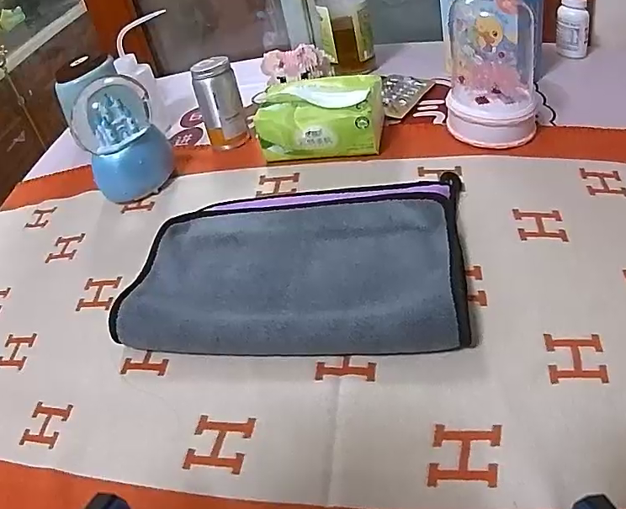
Input: How far from the camera would you say point column 60, row 471 is?
Output: Approximately 35.6 cm
Input: Relative to the camera, is point column 367, row 288 nearer than point column 289, row 144?
Output: Yes
Input: Find the depth of point column 315, row 209.
Output: Approximately 50.4 cm
Input: Please tell me whether point column 522, row 364 or point column 543, row 129 is farther from the camera.
Output: Point column 543, row 129
Input: Checking: how far is point column 104, row 9 from my camera right now?
Output: Approximately 83.7 cm
Input: Estimate the distance that separates point column 289, row 144 and point column 315, row 209.
Output: Approximately 10.7 cm
